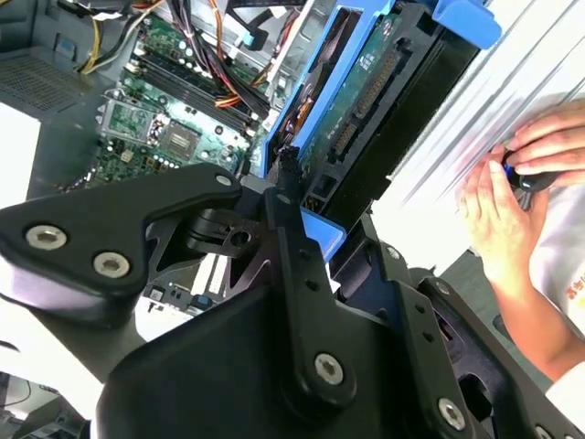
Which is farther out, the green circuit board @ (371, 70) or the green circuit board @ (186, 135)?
the green circuit board @ (186, 135)
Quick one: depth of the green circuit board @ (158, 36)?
0.400 m
